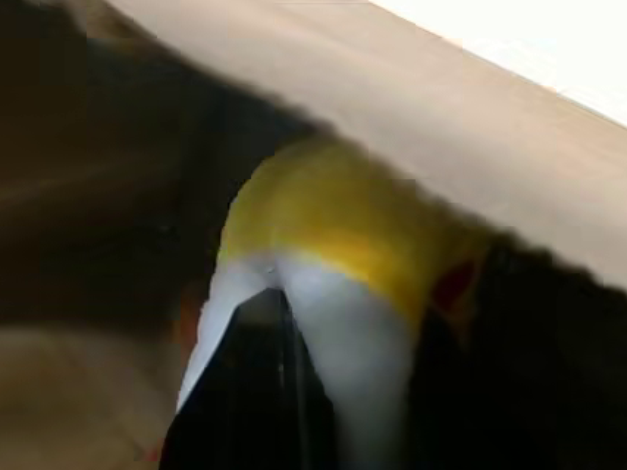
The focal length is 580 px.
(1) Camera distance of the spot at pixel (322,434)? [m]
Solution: 0.060 m
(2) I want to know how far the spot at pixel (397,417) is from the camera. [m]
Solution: 0.062 m
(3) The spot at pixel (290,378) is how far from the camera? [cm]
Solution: 6.3 cm
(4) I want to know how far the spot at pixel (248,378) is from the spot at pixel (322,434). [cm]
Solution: 1.0 cm
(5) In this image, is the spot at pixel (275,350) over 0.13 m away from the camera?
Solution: No
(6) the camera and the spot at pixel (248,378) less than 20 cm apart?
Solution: Yes
